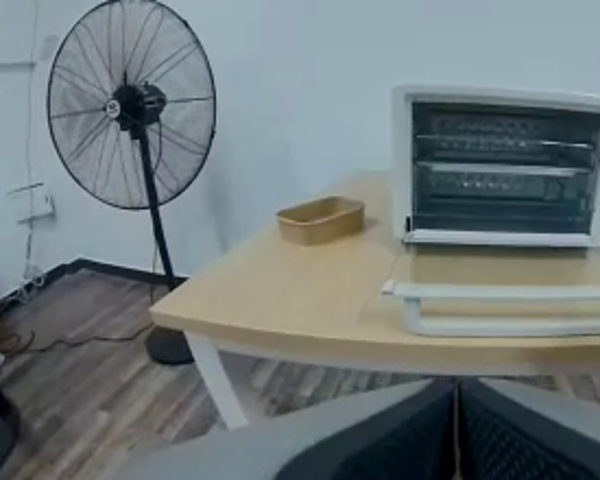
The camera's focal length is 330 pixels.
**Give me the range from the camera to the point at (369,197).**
89.0 centimeters

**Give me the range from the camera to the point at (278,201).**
167.5 centimeters

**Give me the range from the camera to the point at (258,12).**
139.2 centimeters

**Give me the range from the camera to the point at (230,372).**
51.5 centimeters

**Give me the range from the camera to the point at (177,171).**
141.6 centimeters

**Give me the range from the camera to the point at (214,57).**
156.0 centimeters

